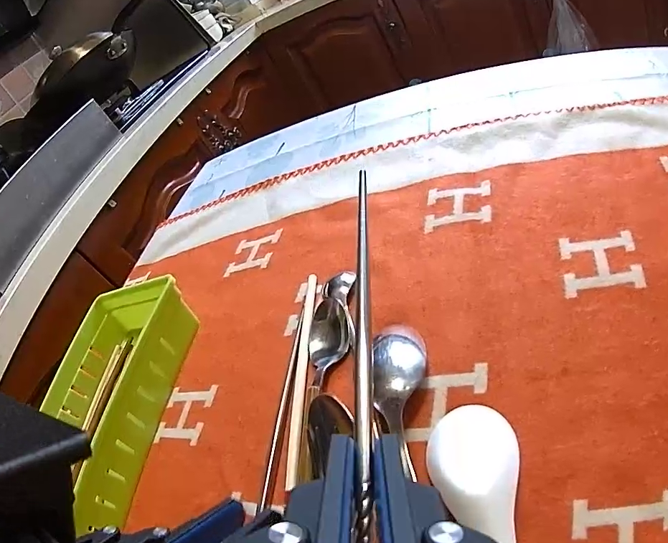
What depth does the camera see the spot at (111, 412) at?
About 24.5 centimetres.
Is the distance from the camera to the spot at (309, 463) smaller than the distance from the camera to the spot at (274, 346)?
Yes.
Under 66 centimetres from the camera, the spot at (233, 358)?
Yes.
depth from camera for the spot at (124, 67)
About 81.7 centimetres.
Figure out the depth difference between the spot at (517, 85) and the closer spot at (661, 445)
About 25.6 centimetres.
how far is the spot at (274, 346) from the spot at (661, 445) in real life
About 23.0 centimetres.
